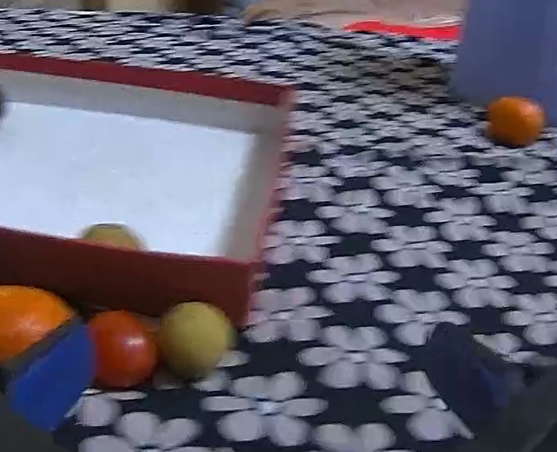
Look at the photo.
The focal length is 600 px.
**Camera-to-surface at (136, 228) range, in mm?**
That's 284 mm.

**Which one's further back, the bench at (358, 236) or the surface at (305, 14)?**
I'd go with the surface at (305, 14).

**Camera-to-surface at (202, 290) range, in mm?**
Maybe 222 mm.

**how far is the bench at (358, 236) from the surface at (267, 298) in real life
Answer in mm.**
About 70 mm, straight-line.

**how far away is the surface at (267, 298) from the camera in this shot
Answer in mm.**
Roughly 251 mm.

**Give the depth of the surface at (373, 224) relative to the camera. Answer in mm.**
309 mm.

